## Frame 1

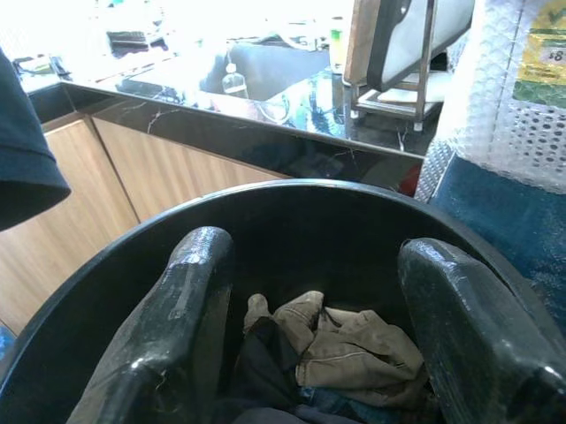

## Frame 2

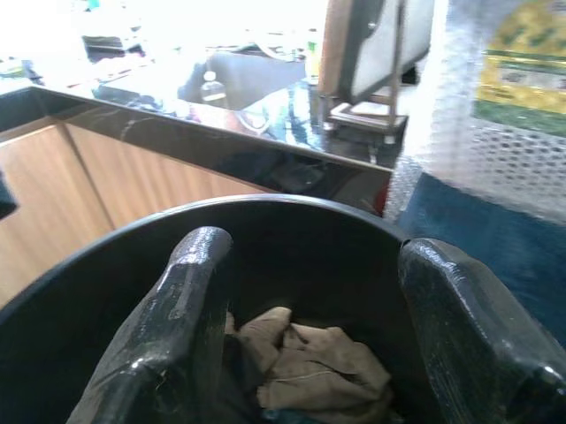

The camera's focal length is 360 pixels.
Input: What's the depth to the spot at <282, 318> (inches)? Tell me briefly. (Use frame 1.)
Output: About 14.3 in.
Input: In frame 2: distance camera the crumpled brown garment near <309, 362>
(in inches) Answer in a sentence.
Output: It's 13.0 in away.
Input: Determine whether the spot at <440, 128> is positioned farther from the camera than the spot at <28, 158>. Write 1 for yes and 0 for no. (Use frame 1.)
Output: 1
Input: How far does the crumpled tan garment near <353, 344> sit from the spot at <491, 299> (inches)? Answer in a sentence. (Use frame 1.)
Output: My estimate is 11.5 in.
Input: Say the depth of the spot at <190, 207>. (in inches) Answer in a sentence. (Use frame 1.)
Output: Its depth is about 12.1 in.
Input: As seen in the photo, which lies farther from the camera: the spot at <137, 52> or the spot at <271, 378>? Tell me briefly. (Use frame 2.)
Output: The spot at <137, 52>, by depth.
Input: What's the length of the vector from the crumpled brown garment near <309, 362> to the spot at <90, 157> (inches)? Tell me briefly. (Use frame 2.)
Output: About 40.8 in.
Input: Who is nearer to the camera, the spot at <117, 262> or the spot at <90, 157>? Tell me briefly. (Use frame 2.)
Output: The spot at <117, 262>, by the look of it.
